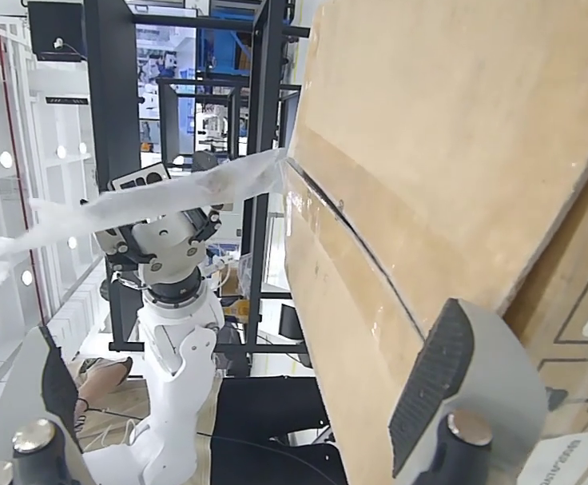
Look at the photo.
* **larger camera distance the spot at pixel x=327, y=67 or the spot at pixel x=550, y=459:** The spot at pixel x=327, y=67.
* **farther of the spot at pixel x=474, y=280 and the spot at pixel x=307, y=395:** The spot at pixel x=307, y=395.
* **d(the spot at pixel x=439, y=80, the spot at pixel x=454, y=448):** 11.3 centimetres.
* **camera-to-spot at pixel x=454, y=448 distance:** 6.9 centimetres.
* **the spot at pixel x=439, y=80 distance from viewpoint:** 13.4 centimetres.
